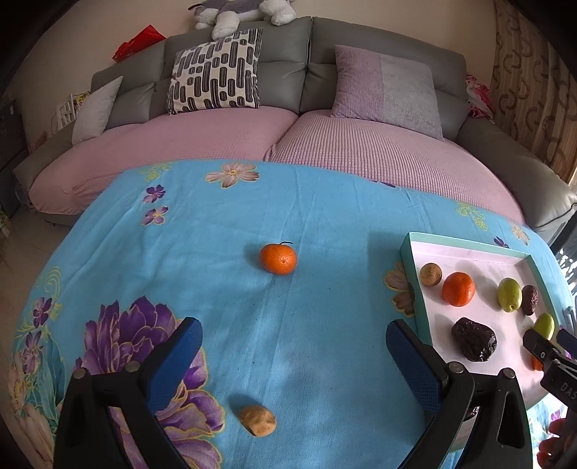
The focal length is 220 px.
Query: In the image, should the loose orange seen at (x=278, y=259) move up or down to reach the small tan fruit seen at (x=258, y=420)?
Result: Down
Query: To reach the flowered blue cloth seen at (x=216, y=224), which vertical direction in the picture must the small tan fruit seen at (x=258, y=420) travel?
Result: Up
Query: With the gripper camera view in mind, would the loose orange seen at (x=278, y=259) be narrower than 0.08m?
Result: Yes
